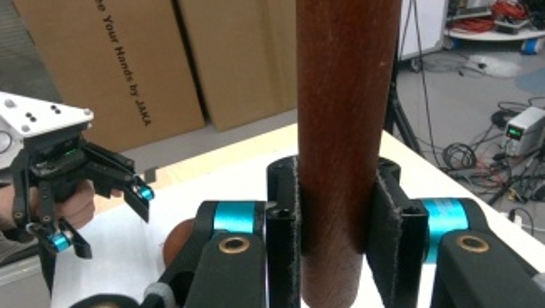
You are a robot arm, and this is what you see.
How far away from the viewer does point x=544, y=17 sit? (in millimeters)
Somewhere near 2533 millimeters.

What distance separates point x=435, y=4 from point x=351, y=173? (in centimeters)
Looks like 266.8 centimeters.

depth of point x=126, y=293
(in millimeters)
About 456 millimeters.

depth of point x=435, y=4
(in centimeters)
I'd say 233.7 centimeters.

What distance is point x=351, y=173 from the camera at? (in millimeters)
The camera is 83 millimeters from point x=351, y=173.

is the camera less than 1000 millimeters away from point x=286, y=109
no

